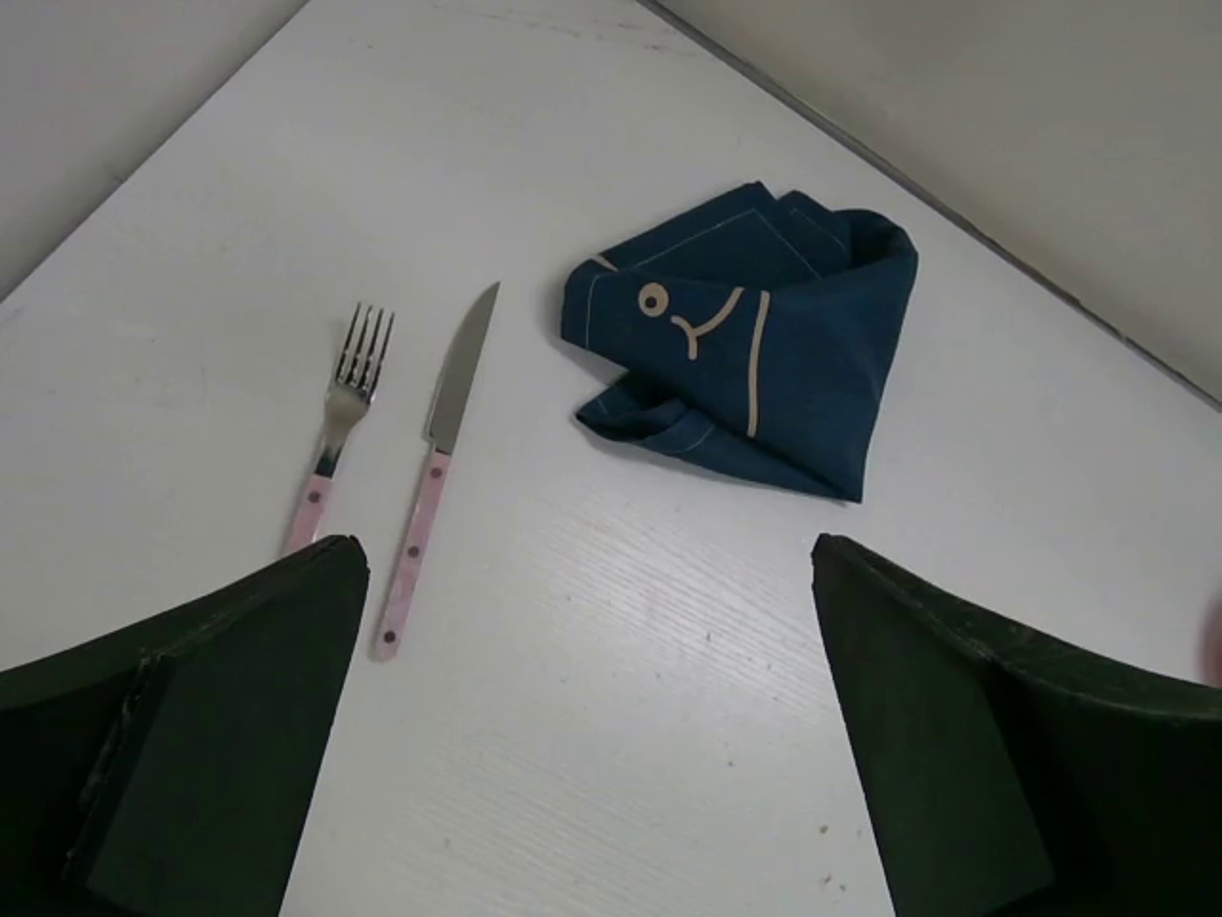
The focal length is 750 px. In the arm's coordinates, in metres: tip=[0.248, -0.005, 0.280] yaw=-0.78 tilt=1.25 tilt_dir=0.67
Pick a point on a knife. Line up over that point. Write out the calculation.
Knife: pixel (436, 469)
Going straight down, the gripper lands at: (437, 663)
Error right in the picture ≈ -0.009 m
Error up in the picture ≈ 0.105 m
Picture right, in the arm's axes = (cos(yaw), sin(yaw)) = (cos(-0.78), sin(-0.78)) = (0.711, -0.703)
Picture up, in the arm's axes = (-sin(yaw), cos(yaw)) = (0.703, 0.711)
Move = error right × picture right + error up × picture up = -0.009 × (0.711, -0.703) + 0.105 × (0.703, 0.711) = (0.067, 0.081) m
Goal = tip + move = (0.248, -0.005) + (0.067, 0.081) = (0.315, 0.076) m
Length of the move = √(0.067² + 0.081²) = 0.105 m
Lined up before moving (within 0.02 m)? 0.105 ≥ 0.02, so no
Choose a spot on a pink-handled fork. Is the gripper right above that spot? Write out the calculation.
Pink-handled fork: pixel (340, 411)
Going straight down, the gripper lands at: (437, 663)
Error right in the picture ≈ -0.062 m
Error up in the picture ≈ 0.133 m
Picture right, in the arm's axes = (cos(yaw), sin(yaw)) = (cos(-0.78), sin(-0.78)) = (0.711, -0.703)
Picture up, in the arm's axes = (-sin(yaw), cos(yaw)) = (0.703, 0.711)
Move = error right × picture right + error up × picture up = -0.062 × (0.711, -0.703) + 0.133 × (0.703, 0.711) = (0.049, 0.138) m
Goal = tip + move = (0.248, -0.005) + (0.049, 0.138) = (0.297, 0.133) m
Length of the move = √(0.049² + 0.138²) = 0.146 m
Lined up (within 0.02 m)? 0.146 ≥ 0.02, so no
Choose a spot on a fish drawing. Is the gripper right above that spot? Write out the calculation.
Fish drawing: pixel (755, 344)
Going straight down, the gripper lands at: (437, 663)
Error right in the picture ≈ 0.164 m
Error up in the picture ≈ 0.179 m
Picture right, in the arm's axes = (cos(yaw), sin(yaw)) = (cos(-0.78), sin(-0.78)) = (0.711, -0.703)
Picture up, in the arm's axes = (-sin(yaw), cos(yaw)) = (0.703, 0.711)
Move = error right × picture right + error up × picture up = 0.164 × (0.711, -0.703) + 0.179 × (0.703, 0.711) = (0.242, 0.012) m
Goal = tip + move = (0.248, -0.005) + (0.242, 0.012) = (0.490, 0.007) m
Length of the move = √(0.242² + 0.012²) = 0.242 m
Lined up (within 0.02 m)? 0.242 ≥ 0.02, so no
